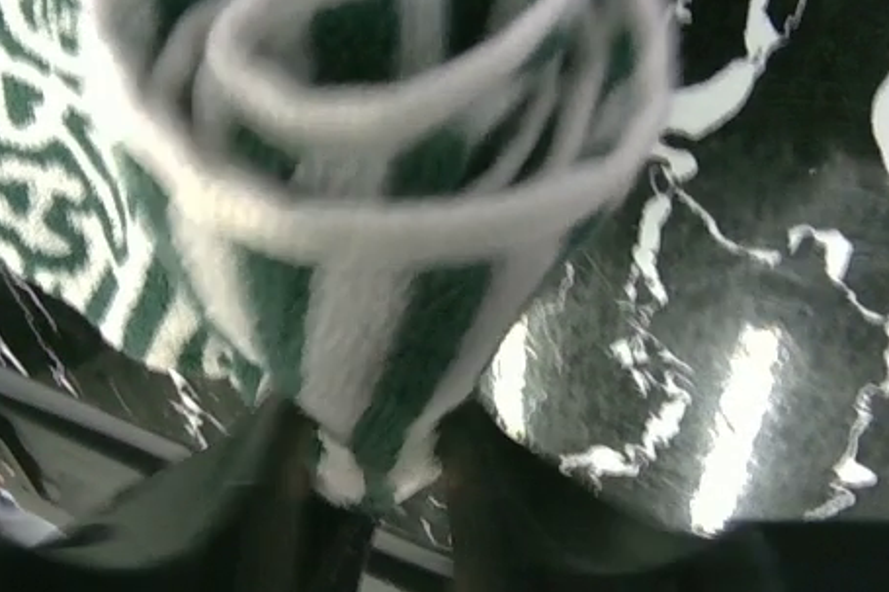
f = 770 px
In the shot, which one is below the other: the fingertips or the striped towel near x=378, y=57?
The fingertips.
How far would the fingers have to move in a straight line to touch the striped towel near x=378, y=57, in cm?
Roughly 7.3 cm.
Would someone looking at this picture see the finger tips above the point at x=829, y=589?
Yes.
